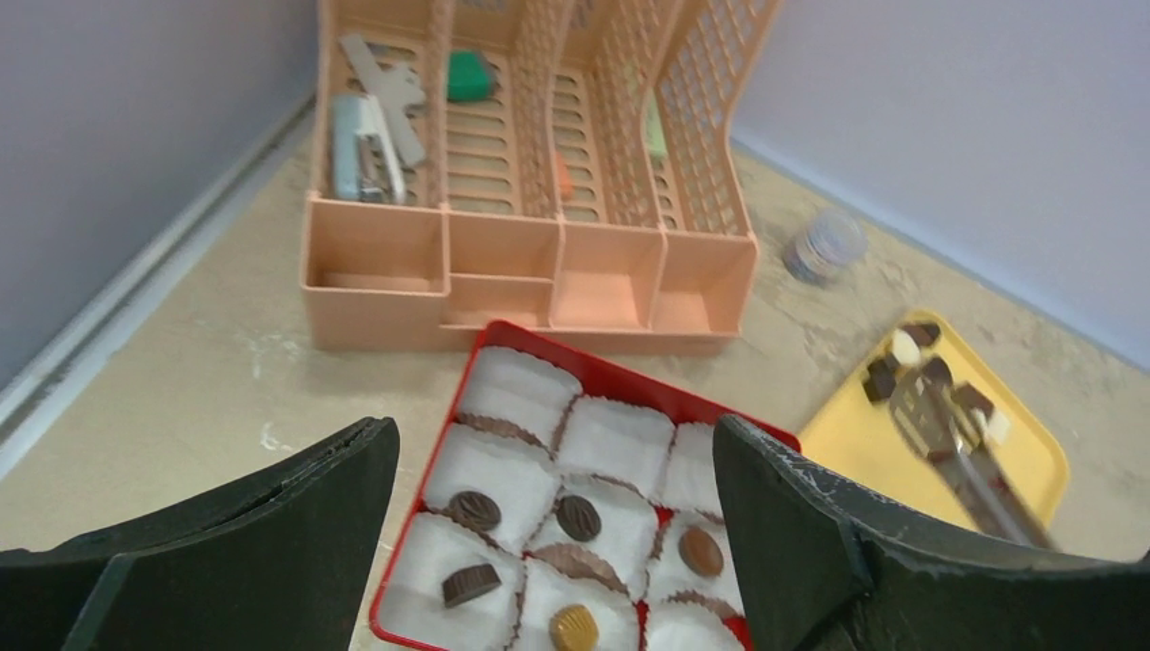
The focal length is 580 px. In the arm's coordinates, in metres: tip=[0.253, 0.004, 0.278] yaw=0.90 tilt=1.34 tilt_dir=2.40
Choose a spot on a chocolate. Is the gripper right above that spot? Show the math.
Chocolate: pixel (472, 582)
Spot straight below the gripper: (443, 555)
Error right in the image ≈ 0.018 m
Error up in the image ≈ -0.015 m
Image right, in the arm's axes = (cos(yaw), sin(yaw)) = (cos(0.90), sin(0.90)) = (0.622, 0.783)
Image up, in the arm's axes = (-sin(yaw), cos(yaw)) = (-0.783, 0.622)
Move = error right × image right + error up × image up = 0.018 × (0.622, 0.783) + (-0.015) × (-0.783, 0.622) = (0.023, 0.005) m
Goal = tip + move = (0.253, 0.004) + (0.023, 0.005) = (0.276, 0.009) m
Distance to move = √(0.023² + 0.005²) = 0.024 m
Lined up (within 0.02 m)? 0.024 ≥ 0.02, so no
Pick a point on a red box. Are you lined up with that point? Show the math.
Red box: pixel (612, 383)
Spot straight below the gripper: (443, 555)
Error right in the image ≈ 0.103 m
Error up in the image ≈ 0.119 m
Image right, in the arm's axes = (cos(yaw), sin(yaw)) = (cos(0.90), sin(0.90)) = (0.622, 0.783)
Image up, in the arm's axes = (-sin(yaw), cos(yaw)) = (-0.783, 0.622)
Move = error right × image right + error up × image up = 0.103 × (0.622, 0.783) + 0.119 × (-0.783, 0.622) = (-0.029, 0.155) m
Goal = tip + move = (0.253, 0.004) + (-0.029, 0.155) = (0.224, 0.159) m
Distance to move = √((-0.029)² + 0.155²) = 0.158 m
Lined up (within 0.02 m)? 0.158 ≥ 0.02, so no
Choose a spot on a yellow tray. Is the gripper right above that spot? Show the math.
Yellow tray: pixel (852, 441)
Spot straight below the gripper: (443, 555)
Error right in the image ≈ 0.345 m
Error up in the image ≈ 0.112 m
Image right, in the arm's axes = (cos(yaw), sin(yaw)) = (cos(0.90), sin(0.90)) = (0.622, 0.783)
Image up, in the arm's axes = (-sin(yaw), cos(yaw)) = (-0.783, 0.622)
Move = error right × image right + error up × image up = 0.345 × (0.622, 0.783) + 0.112 × (-0.783, 0.622) = (0.127, 0.340) m
Goal = tip + move = (0.253, 0.004) + (0.127, 0.340) = (0.380, 0.344) m
Distance to move = √(0.127² + 0.340²) = 0.363 m
Lined up (within 0.02 m)? 0.363 ≥ 0.02, so no
